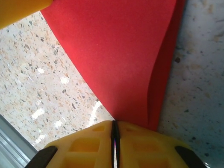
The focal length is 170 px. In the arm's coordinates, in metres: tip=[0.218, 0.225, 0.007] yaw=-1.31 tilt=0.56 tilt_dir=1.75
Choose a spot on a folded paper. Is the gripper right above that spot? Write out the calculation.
Folded paper: pixel (116, 40)
Where the gripper would land: (117, 127)
Offset right in the image ~ 0.002 m
Offset up in the image ~ 0.051 m
Image right, in the arm's axes = (cos(yaw), sin(yaw)) = (cos(-1.31), sin(-1.31)) = (0.258, -0.966)
Image up, in the arm's axes = (-sin(yaw), cos(yaw)) = (0.966, 0.258)
Move = offset right * image right + offset up * image up = 0.002 * (0.258, -0.966) + 0.051 * (0.966, 0.258) = (0.050, 0.011) m
New position = tip + move = (0.218, 0.225) + (0.050, 0.011) = (0.268, 0.236) m
Distance to move = sqrt(0.050**2 + 0.011**2) = 0.051 m
Lined up (within 0.02 m)? 0.051 >= 0.02, so no
